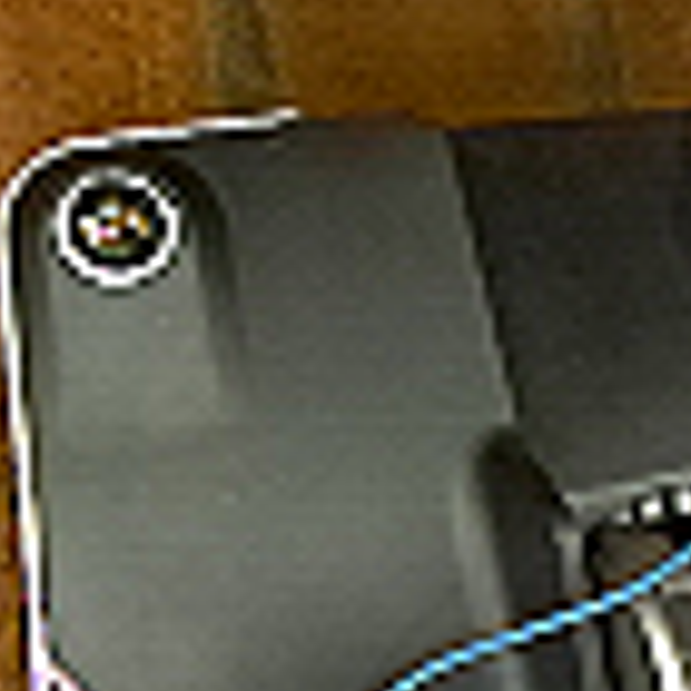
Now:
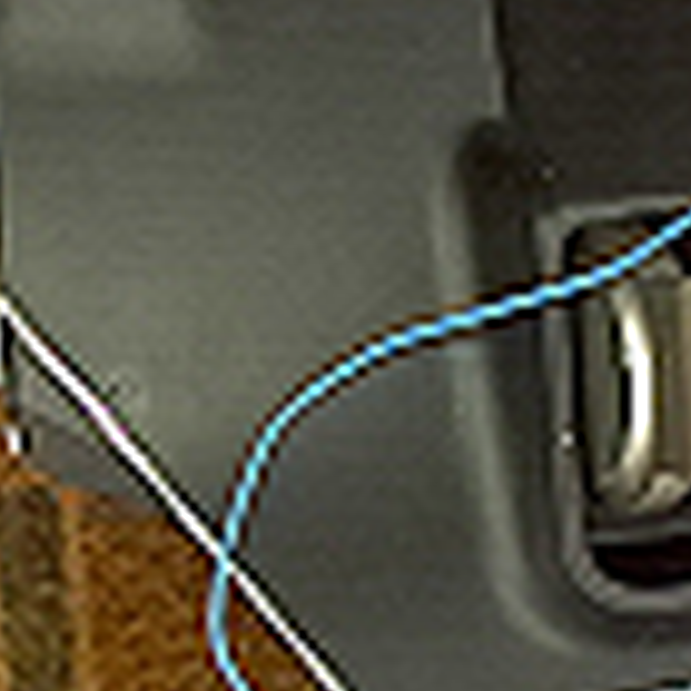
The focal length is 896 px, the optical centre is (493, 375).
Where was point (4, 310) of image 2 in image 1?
[54, 677]
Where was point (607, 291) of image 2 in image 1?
[636, 606]
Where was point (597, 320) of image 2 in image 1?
[628, 636]
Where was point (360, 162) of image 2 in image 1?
[384, 484]
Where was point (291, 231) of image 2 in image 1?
[323, 559]
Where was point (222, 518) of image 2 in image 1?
out of view
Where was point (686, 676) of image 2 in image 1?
out of view
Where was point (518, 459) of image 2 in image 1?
out of view
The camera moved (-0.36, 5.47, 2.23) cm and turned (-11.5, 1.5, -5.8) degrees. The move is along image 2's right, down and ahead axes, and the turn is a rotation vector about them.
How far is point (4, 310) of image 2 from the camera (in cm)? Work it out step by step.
Match in image 1: (54, 677)
Lens distortion: small
Corrected for the turn = (54, 677) rotated by (11.5, -1.5, 5.8) degrees = (24, 445)
Disparity in y = 445 − 310 = 135 px
Pixels from centre = 445 − 375 = 70 px
Depth = (focal length × move down − pixels from centre × move ahead) ÷ disparity = (896 × 5.47 − 70 × 2.23) ÷ 135 = (4901.12 − 156.1) ÷ 135 = 4745.02 ÷ 135 = 35.1 cm
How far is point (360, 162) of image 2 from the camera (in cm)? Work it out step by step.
Match in image 1: (384, 484)
Lens distortion: small
Corrected for the turn = (384, 484) rotated by (11.5, -1.5, 5.8) degrees = (359, 291)
Disparity in y = 291 − 162 = 129 px
Pixels from centre = 291 − 375 = -84 px
Depth = (focal length × move down − pixels from centre × move ahead) ÷ disparity = (896 × 5.47 − (-84) × 2.23) ÷ 129 = (4901.12 − (-187.32)) ÷ 129 = 5088.44 ÷ 129 = 39.4 cm
